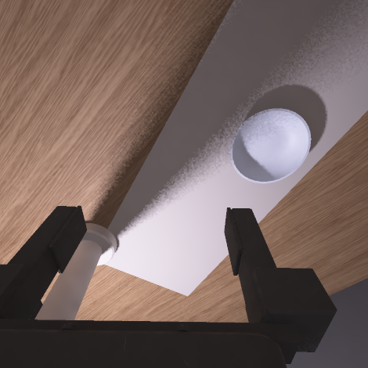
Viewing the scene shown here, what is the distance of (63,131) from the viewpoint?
33.1cm

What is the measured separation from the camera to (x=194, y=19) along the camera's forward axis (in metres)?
0.265

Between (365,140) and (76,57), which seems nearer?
(76,57)

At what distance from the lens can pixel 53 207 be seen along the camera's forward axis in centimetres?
39.7

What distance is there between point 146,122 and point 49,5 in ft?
0.535

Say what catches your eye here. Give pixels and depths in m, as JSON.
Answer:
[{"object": "bowl", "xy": [270, 146], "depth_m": 0.333}]

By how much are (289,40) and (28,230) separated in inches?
19.79

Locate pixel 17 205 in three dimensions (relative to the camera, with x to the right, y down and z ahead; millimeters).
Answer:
(-284, 37, 396)

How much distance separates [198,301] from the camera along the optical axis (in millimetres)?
521

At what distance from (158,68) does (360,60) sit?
0.805 ft

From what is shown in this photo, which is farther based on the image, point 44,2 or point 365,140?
point 365,140

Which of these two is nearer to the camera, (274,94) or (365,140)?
(274,94)

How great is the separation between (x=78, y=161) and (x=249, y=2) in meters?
0.301

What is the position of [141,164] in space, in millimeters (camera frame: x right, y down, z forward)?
(-65, -29, 355)

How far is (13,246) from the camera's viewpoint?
0.444 metres

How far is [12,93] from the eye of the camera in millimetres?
307

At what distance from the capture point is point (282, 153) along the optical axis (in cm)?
33.7

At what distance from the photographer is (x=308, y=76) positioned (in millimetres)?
291
